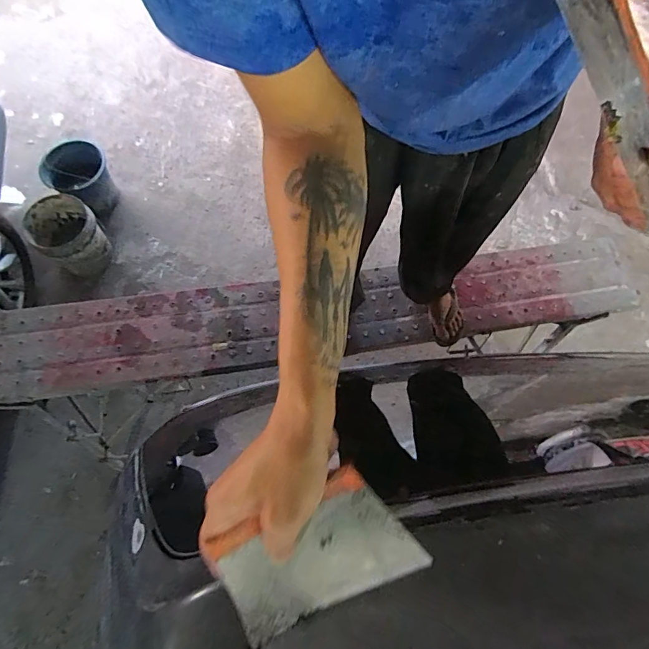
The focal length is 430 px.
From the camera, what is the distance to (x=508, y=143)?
1.893 ft

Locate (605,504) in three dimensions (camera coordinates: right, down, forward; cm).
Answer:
(23.7, 15.3, 36.5)

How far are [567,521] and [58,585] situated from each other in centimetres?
212.0

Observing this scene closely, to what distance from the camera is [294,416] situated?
284 millimetres

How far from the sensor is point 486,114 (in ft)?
1.59

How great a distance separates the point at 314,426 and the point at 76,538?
6.929 ft

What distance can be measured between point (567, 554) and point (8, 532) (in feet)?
7.14

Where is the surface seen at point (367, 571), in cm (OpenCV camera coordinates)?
(3.2, 18.3, 31.9)

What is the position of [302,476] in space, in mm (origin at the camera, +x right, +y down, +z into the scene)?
(-14, 97, 275)

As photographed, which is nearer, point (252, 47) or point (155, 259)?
point (252, 47)

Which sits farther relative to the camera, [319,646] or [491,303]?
[491,303]

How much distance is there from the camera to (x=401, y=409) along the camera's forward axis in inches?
41.15

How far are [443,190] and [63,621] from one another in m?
2.13

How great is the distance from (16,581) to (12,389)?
1.17 meters

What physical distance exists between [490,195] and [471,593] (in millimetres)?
542

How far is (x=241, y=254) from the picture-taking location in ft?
7.54

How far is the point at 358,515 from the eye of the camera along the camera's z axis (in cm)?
30.8

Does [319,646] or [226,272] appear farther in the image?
[226,272]

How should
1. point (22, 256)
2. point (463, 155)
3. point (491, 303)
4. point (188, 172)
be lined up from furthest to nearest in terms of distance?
point (188, 172)
point (22, 256)
point (491, 303)
point (463, 155)

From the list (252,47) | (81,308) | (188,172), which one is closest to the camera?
(252,47)

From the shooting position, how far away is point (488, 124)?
507mm

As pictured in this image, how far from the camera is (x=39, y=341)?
1123 mm

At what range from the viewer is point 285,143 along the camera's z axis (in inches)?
13.16
